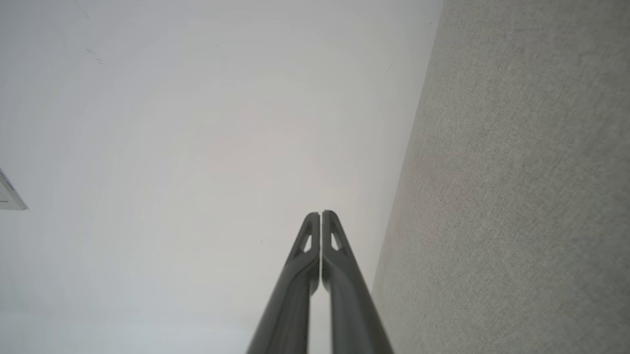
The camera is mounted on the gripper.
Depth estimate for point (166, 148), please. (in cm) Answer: 47.9 centimetres.
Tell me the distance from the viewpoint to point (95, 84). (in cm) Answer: About 43.1 centimetres.
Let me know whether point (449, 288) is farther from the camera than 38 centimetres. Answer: No
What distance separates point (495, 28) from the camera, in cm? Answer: 19.5 centimetres or so.
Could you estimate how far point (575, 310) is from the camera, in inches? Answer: Maybe 5.0 inches.
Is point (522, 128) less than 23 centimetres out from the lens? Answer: Yes
